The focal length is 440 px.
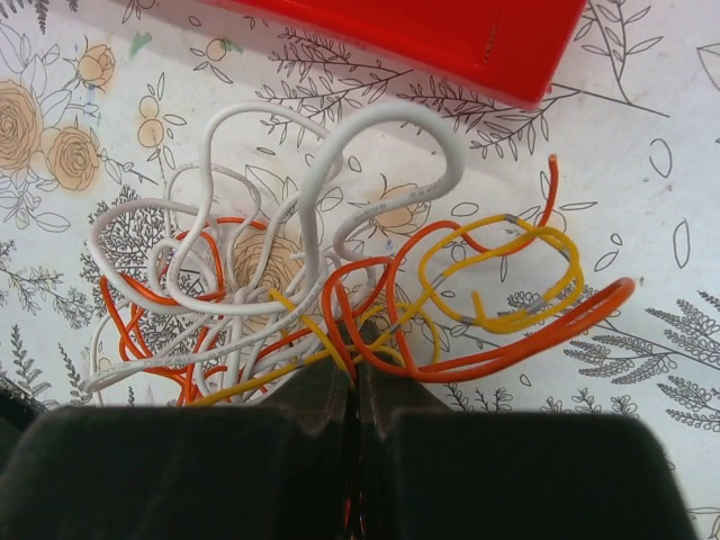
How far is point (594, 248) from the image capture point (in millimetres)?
129

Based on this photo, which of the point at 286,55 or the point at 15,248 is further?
the point at 15,248

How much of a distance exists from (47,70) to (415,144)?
164mm

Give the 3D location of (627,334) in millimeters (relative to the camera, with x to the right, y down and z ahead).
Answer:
(78, 17, 128)

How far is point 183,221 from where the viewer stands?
17.2 cm

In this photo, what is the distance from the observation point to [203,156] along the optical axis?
161mm

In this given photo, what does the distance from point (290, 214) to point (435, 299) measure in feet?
0.194

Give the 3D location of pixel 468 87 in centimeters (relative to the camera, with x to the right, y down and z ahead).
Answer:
(2.7, -4.8, 11.1)

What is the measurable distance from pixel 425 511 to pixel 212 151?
161 millimetres

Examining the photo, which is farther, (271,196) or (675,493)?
(271,196)

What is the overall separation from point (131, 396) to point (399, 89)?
0.542 feet

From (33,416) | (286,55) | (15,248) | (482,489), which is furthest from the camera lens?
(33,416)

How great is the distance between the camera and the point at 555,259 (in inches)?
5.20

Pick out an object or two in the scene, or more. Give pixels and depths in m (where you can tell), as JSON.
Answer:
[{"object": "cables", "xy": [281, 298]}, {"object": "table", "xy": [675, 281], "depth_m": 0.123}, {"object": "red tray", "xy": [450, 28], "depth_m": 0.101}]

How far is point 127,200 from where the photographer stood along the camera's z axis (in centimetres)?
18.0

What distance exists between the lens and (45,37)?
0.185 metres

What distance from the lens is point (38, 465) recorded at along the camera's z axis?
31mm

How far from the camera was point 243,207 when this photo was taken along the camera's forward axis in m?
0.163
